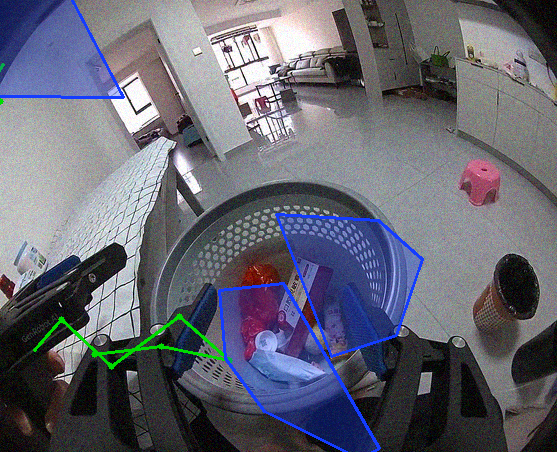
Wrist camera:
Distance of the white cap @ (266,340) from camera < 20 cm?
No
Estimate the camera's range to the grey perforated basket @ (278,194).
28.6 cm
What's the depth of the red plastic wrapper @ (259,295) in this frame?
33.1 cm
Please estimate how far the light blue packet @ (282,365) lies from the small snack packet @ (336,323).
12.1 cm
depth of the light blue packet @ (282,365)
26.0 cm
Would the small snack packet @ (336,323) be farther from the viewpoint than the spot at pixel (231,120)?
No
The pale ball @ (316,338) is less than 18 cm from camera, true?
No
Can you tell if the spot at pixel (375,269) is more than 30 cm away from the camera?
No
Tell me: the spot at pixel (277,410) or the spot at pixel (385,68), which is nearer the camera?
The spot at pixel (277,410)
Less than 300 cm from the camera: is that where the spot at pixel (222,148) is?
Yes
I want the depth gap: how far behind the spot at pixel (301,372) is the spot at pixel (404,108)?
179.3 cm
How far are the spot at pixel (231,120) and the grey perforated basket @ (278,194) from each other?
220.0 cm
